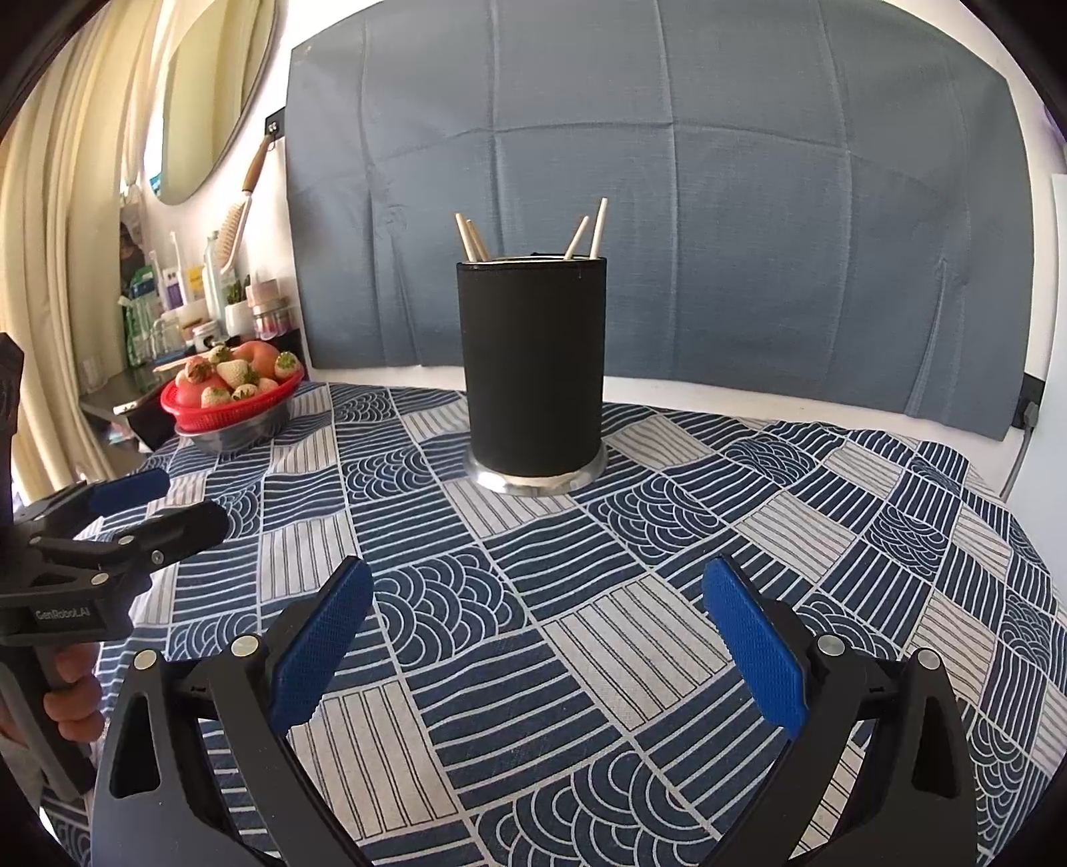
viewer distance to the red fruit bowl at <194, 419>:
0.298 meters
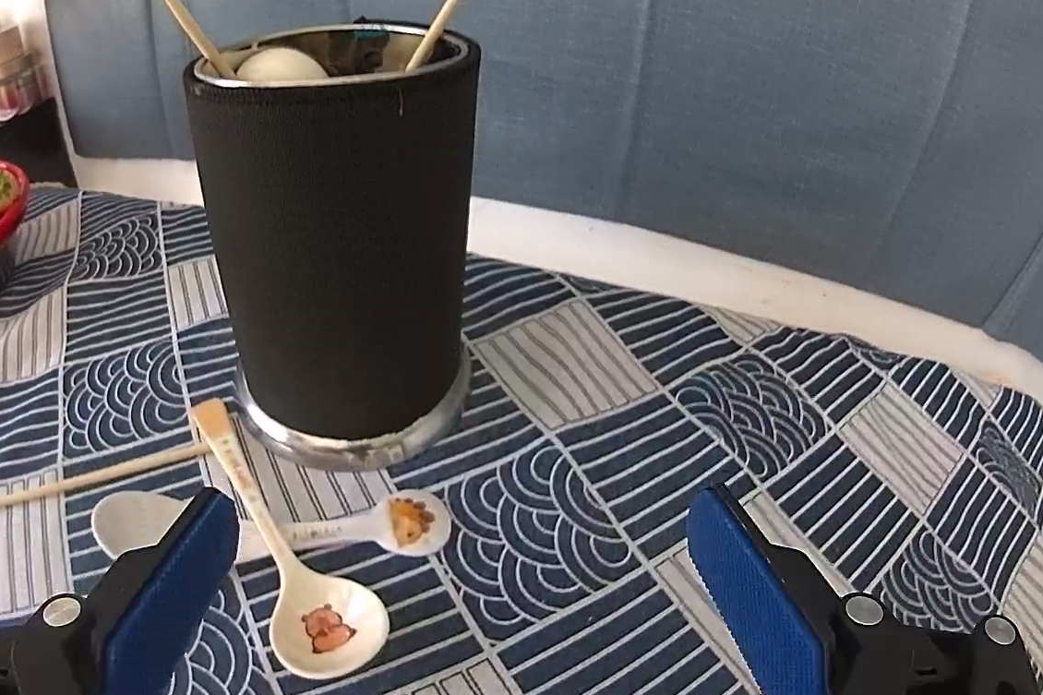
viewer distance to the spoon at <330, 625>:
0.180 meters
